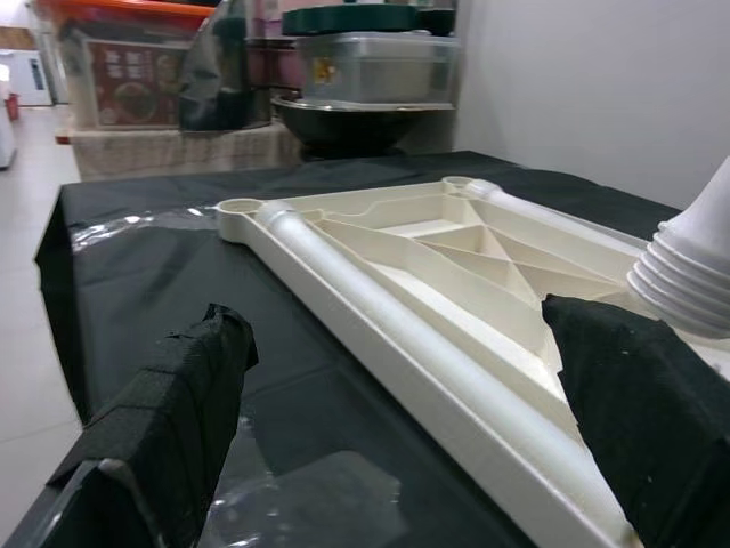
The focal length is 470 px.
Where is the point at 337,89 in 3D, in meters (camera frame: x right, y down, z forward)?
(-0.084, -0.408, 1.037)

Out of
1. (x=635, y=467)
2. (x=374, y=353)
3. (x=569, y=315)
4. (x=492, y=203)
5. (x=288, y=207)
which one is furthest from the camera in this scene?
(x=492, y=203)

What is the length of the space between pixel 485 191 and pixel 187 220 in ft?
1.271

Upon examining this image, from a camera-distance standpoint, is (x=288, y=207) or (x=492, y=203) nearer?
(x=288, y=207)

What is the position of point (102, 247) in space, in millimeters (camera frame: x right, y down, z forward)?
(-291, -27, 493)

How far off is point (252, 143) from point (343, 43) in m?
0.411

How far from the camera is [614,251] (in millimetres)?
483

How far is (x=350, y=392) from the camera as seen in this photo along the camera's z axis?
1.029 feet

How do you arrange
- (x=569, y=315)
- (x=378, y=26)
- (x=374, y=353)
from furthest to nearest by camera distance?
(x=378, y=26), (x=374, y=353), (x=569, y=315)

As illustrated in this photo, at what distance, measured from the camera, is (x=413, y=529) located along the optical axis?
224 millimetres

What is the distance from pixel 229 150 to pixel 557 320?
1258 mm

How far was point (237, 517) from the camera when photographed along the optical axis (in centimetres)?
22.6

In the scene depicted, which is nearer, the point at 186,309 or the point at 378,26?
the point at 186,309

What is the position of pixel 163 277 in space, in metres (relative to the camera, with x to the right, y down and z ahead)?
(-0.202, 0.005, 0.443)

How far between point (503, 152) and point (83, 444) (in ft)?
3.488

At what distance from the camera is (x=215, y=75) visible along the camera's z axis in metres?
1.183

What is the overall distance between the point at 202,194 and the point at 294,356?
41.0 centimetres

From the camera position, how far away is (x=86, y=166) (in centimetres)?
107.9

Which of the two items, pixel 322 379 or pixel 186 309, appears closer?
pixel 322 379

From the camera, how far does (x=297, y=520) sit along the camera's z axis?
0.227m

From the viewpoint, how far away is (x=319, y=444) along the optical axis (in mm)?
271

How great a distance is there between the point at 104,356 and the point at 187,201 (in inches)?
13.38

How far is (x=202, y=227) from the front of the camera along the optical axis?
21.82 inches
